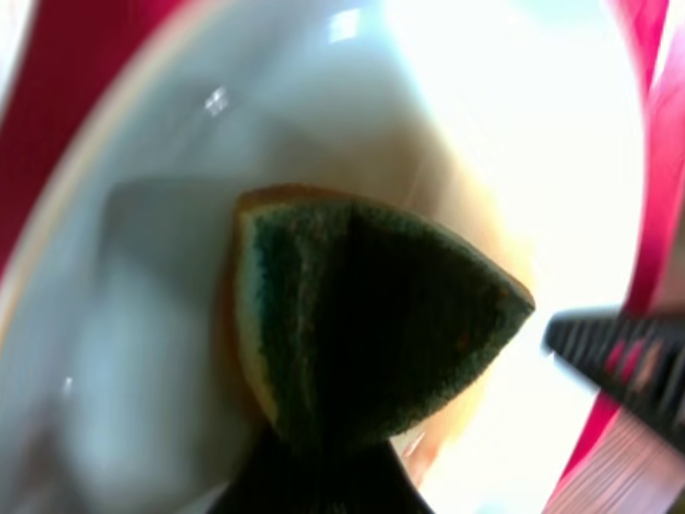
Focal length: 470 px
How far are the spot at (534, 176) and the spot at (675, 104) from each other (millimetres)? 89
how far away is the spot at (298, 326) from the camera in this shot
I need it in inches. 2.8
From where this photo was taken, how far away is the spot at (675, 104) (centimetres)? 17.9
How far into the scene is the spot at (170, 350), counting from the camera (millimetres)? 81
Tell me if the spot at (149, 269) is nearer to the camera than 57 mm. Nope
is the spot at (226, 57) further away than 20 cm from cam Nope
